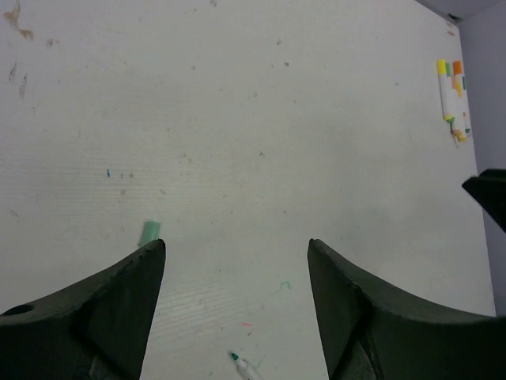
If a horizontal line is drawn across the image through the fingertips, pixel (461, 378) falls below it.
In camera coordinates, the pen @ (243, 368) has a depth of 11.8 inches.
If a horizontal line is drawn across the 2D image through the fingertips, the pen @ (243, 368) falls below it.
